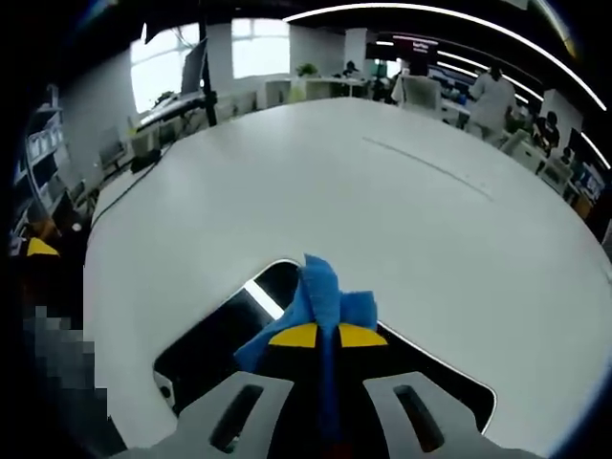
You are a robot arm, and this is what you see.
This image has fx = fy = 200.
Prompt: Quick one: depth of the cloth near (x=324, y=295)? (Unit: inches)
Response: ~4.8 inches

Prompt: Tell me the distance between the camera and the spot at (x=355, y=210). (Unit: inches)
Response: ~8.8 inches

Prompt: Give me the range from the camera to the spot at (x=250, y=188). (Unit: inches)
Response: ~10.0 inches

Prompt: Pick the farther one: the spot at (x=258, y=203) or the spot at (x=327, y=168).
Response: the spot at (x=327, y=168)

